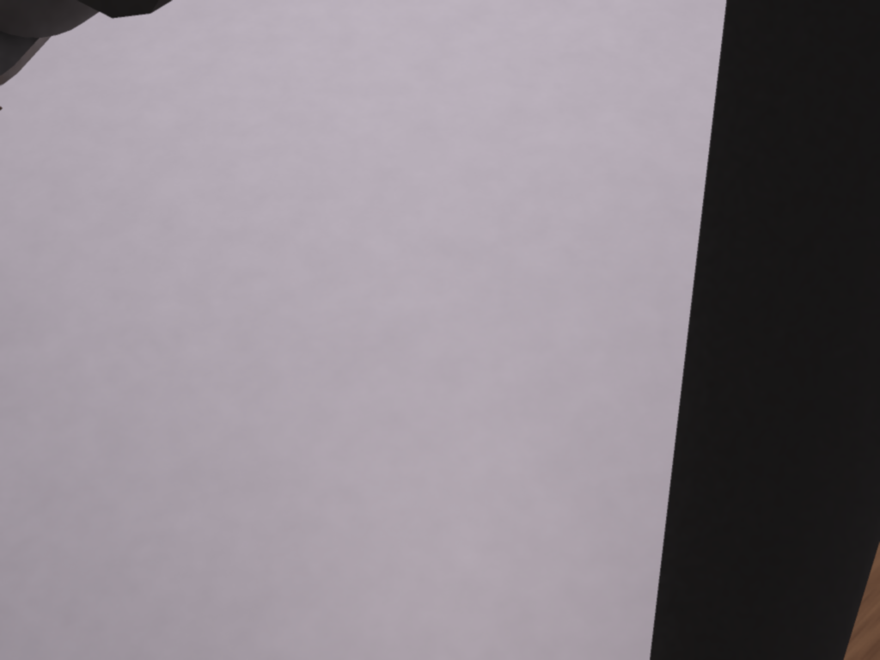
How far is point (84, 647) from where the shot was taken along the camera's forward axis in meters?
1.490

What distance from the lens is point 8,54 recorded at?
454mm

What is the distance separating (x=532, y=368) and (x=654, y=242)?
28.8 centimetres

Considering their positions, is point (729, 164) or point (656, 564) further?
point (656, 564)

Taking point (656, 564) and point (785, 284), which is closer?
point (785, 284)

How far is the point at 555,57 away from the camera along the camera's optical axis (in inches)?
87.05

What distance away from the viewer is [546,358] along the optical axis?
1.757 metres

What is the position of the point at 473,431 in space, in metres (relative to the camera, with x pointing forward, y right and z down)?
(1.678, 0.041, 0.123)

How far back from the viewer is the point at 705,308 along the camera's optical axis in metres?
0.325

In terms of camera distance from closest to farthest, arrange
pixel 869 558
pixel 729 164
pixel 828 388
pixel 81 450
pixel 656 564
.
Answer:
pixel 729 164
pixel 828 388
pixel 869 558
pixel 656 564
pixel 81 450

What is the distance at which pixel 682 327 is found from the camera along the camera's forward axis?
70.27 inches

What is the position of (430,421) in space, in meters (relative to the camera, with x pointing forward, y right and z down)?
(1.692, -0.012, 0.112)

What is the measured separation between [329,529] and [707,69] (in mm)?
1025

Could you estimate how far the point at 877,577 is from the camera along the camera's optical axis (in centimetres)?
76.0

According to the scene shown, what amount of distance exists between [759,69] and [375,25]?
2.084 m

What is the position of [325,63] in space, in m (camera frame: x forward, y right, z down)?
(2.225, -0.184, -0.429)

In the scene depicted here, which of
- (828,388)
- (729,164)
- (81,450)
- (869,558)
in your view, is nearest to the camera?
(729,164)

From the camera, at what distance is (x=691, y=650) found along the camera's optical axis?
41.2 centimetres

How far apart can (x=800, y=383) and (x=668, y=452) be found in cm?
135.0

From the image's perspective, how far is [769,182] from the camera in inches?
11.10

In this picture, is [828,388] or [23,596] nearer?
[828,388]

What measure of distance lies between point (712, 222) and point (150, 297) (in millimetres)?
1619

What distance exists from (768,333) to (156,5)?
0.514 ft
